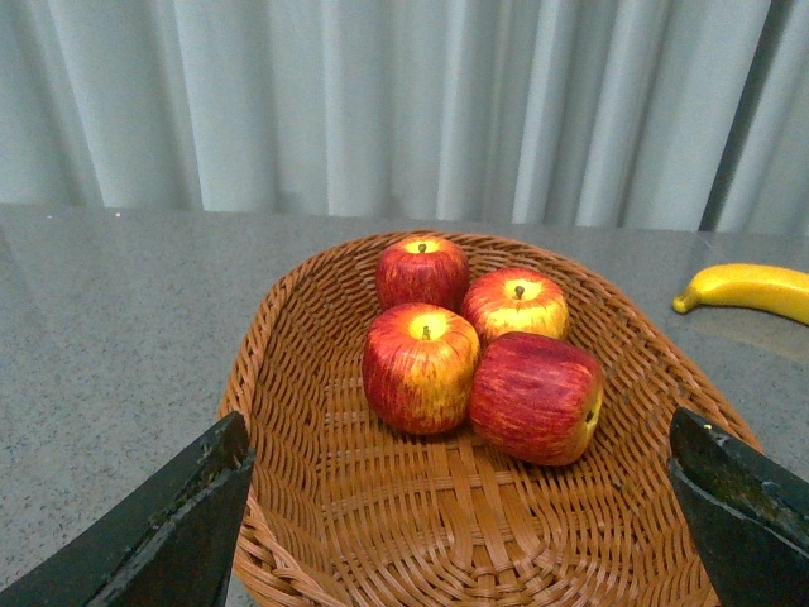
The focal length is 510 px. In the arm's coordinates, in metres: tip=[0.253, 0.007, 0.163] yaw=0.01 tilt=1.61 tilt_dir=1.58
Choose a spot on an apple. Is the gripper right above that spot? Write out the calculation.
Apple: at (537, 386)
Going straight down, the gripper lands: below the image
Error right in the image: about 0.059 m
Error up in the image: about 0.117 m
Image right, in the arm's axes = (cos(yaw), sin(yaw)) = (cos(0.01), sin(0.01)) = (1.000, 0.010)
Image up, in the arm's axes = (-sin(yaw), cos(yaw)) = (-0.010, 1.000)
Move = error right * image right + error up * image up = 0.059 * (1.000, 0.010) + 0.117 * (-0.010, 1.000) = (0.058, 0.118) m
Goal = tip + move = (0.253, 0.007) + (0.058, 0.118) = (0.311, 0.125) m
Length of the move = sqrt(0.058^2 + 0.118^2) = 0.131 m
Lined up (within 0.02 m)? 0.131 >= 0.02, so no
